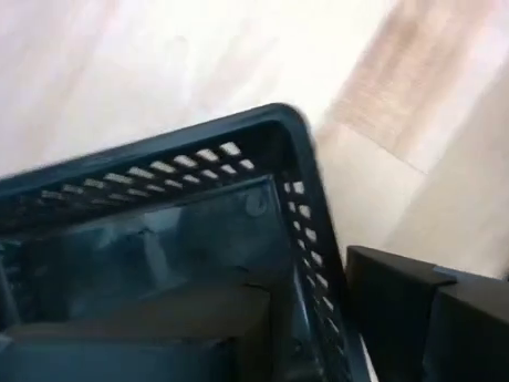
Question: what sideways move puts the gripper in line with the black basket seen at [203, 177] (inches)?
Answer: 1.5 in left.

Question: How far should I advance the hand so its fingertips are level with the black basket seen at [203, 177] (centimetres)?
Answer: 2.8 cm.

